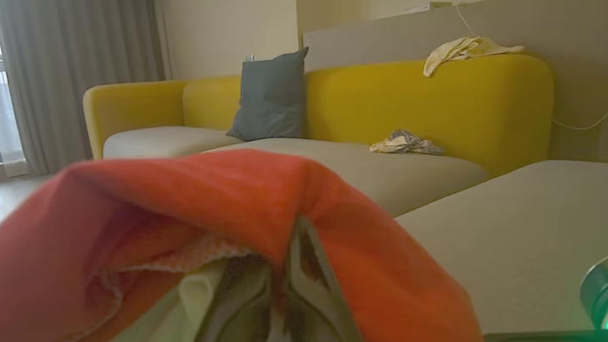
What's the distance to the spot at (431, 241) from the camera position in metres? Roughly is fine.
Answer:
roughly 0.7 metres
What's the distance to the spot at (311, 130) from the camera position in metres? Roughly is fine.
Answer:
roughly 1.9 metres
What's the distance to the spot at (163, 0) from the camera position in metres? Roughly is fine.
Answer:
roughly 3.5 metres
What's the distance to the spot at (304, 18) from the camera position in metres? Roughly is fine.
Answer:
roughly 2.4 metres
